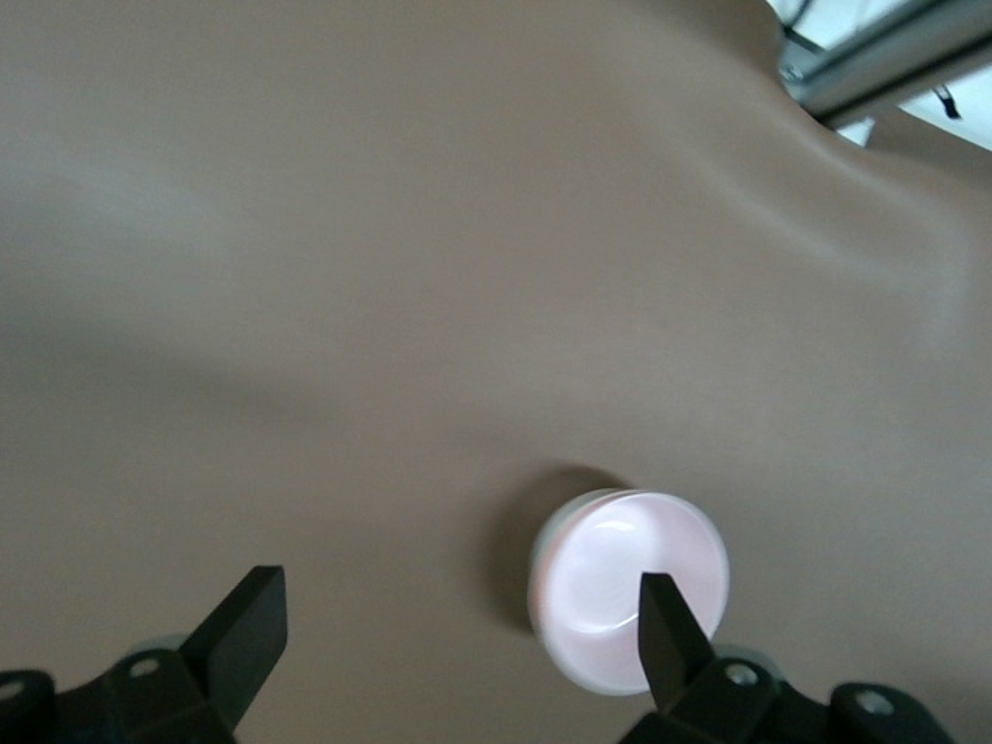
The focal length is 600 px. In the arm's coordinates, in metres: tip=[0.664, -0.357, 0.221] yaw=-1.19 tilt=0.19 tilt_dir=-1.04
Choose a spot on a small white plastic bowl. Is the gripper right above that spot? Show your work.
Small white plastic bowl: at (608, 538)
Going straight down, the gripper lands at: (422, 462)
Error right in the picture ~ 0.107 m
Error up in the picture ~ -0.046 m
Picture right, in the arm's axes = (cos(yaw), sin(yaw)) = (cos(-1.19), sin(-1.19)) = (0.372, -0.928)
Picture up, in the arm's axes = (-sin(yaw), cos(yaw)) = (0.928, 0.372)
Move = error right * picture right + error up * picture up = 0.107 * (0.372, -0.928) + (-0.046) * (0.928, 0.372) = (-0.003, -0.116) m
Target = tip + move = (0.664, -0.357) + (-0.003, -0.116) = (0.661, -0.473) m
Distance to move = sqrt((-0.003)**2 + (-0.116)**2) = 0.116 m
Lined up (within 0.02 m)? 0.116 >= 0.02, so no
